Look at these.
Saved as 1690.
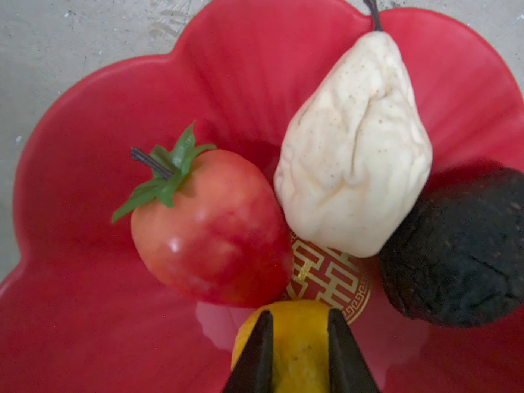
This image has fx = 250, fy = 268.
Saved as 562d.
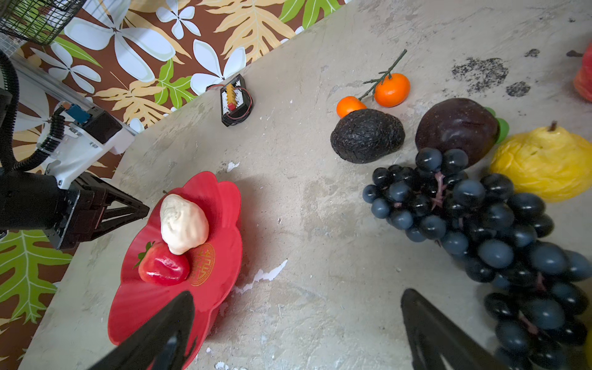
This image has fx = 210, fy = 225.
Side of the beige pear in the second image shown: left.
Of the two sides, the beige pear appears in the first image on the right.
